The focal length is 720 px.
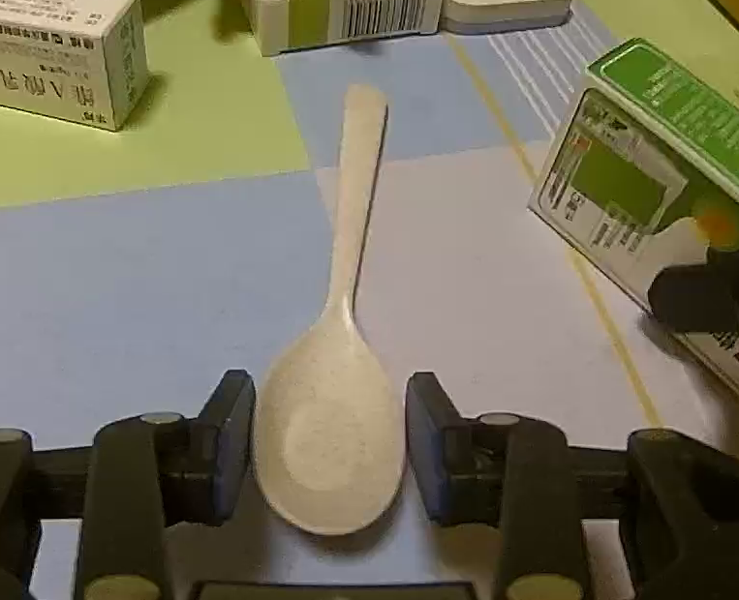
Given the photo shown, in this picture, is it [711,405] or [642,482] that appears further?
[711,405]

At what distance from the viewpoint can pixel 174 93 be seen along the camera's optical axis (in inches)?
9.08

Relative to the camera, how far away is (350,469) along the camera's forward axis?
15.7cm

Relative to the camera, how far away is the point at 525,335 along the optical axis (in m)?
0.198

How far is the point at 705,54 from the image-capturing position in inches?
11.20

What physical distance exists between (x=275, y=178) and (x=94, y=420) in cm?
9.2

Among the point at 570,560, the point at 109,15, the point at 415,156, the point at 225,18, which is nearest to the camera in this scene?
the point at 570,560

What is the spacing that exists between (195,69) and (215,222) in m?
0.068

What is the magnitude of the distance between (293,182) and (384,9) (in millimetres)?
81

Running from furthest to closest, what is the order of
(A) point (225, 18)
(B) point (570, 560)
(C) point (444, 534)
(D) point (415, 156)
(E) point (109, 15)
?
(A) point (225, 18)
(D) point (415, 156)
(E) point (109, 15)
(C) point (444, 534)
(B) point (570, 560)

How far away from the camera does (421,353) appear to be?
19.2 centimetres

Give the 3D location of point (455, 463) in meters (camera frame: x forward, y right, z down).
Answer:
(0.108, 0.013, 0.025)

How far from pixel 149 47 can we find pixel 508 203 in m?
0.139

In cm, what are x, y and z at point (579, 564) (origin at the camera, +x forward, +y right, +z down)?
(6.9, 2.2, 2.8)

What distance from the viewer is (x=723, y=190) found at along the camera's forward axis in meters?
0.163

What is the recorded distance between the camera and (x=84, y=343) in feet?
0.590

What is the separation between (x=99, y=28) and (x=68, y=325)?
0.282ft

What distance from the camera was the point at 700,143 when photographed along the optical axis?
16.6cm

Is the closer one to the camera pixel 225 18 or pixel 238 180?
pixel 238 180

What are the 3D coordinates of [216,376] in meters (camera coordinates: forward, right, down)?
(0.181, -0.039, 0.020)

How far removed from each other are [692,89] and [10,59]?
20.5 centimetres

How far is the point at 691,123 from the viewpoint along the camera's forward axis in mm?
169

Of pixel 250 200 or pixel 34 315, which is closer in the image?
pixel 34 315
